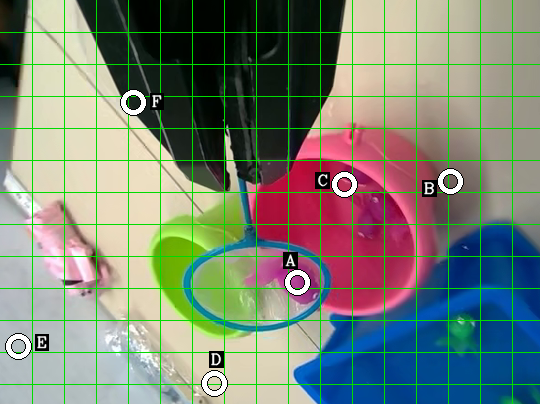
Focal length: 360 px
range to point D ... 56.3 cm
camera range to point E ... 60.7 cm
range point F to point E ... 73.5 cm
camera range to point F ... 6.4 cm
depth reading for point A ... 18.7 cm
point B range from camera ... 25.6 cm
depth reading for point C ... 28.1 cm
